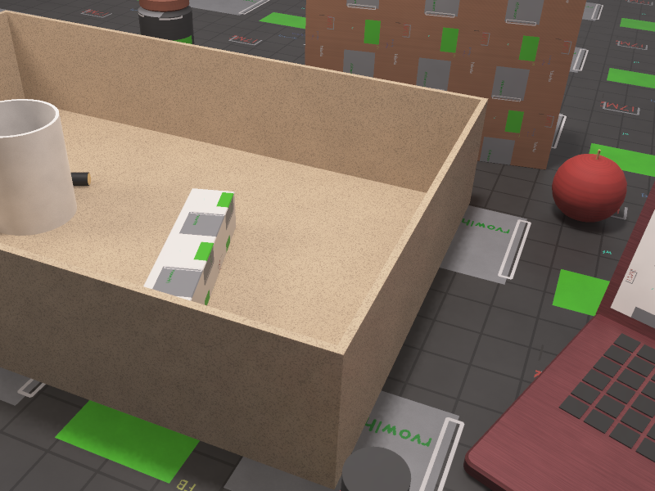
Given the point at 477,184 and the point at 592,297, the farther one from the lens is the point at 477,184.
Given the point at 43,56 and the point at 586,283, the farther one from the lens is the point at 43,56.
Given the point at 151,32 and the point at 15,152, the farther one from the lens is the point at 151,32.
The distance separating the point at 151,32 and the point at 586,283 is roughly 57.4 cm.
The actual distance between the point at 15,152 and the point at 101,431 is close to 28.2 cm.
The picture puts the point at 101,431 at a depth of 49.7 cm.
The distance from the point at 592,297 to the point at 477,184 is 21.2 cm.
